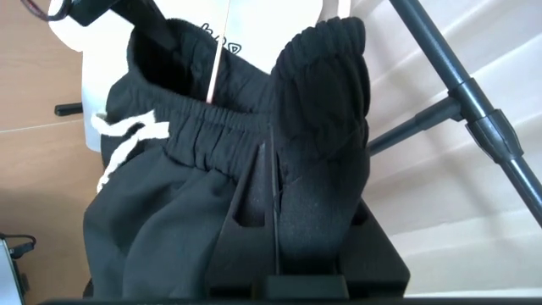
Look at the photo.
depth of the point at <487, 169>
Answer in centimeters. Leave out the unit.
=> 70.6
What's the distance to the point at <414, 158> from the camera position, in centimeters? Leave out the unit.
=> 80.8
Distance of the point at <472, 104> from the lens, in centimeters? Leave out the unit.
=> 33.5
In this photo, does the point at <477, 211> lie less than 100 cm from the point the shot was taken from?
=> Yes
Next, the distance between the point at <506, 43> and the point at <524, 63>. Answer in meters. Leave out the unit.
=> 0.057
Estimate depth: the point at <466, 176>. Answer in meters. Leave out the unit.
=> 0.738
